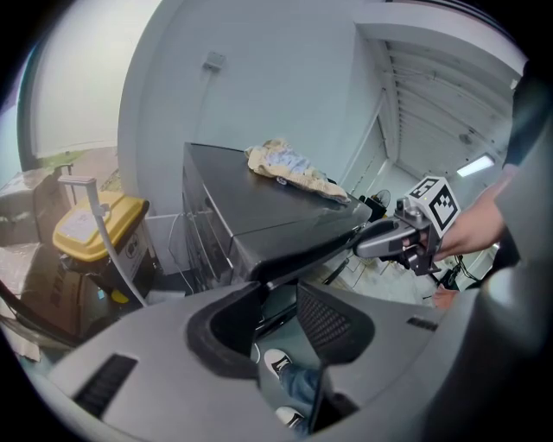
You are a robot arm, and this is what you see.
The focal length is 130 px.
Report the depth value at the spot at x=343, y=115.
A) 54.1 centimeters B) 353.3 centimeters C) 189.1 centimeters D) 101.2 centimeters
Answer: D)
Report the depth value at the spot at x=323, y=136.
A) 105.7 centimeters B) 65.5 centimeters
Answer: A)
Report the depth value at the spot at x=280, y=243.
A) 11.6 centimeters B) 19.3 centimeters
Answer: A)
Report the depth value at the spot at x=295, y=275.
A) 6.8 centimeters B) 4.3 centimeters C) 10.7 centimeters
Answer: C)
Report the depth value at the spot at x=309, y=113.
A) 51.7 centimeters B) 81.2 centimeters C) 127.5 centimeters
Answer: B)
Report the depth value at the spot at x=305, y=198.
A) 199.5 centimeters B) 99.1 centimeters C) 49.3 centimeters D) 24.5 centimeters
Answer: D)
